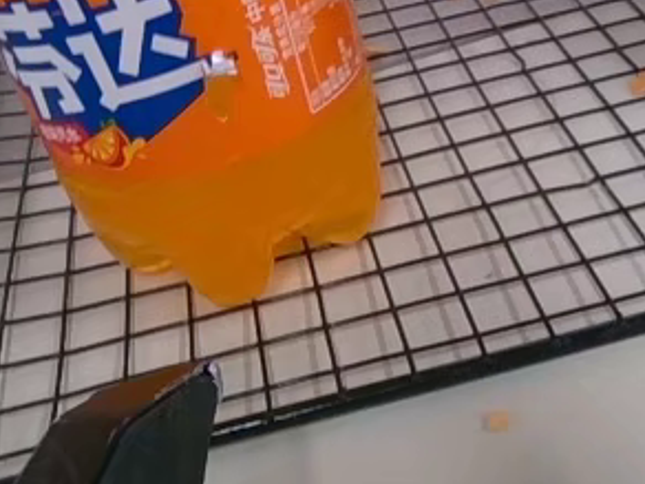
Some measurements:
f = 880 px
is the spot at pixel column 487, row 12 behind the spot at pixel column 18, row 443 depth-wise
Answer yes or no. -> yes
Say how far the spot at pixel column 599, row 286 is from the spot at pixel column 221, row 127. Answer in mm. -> 73 millimetres
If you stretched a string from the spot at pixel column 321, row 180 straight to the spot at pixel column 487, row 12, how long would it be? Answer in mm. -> 121 millimetres
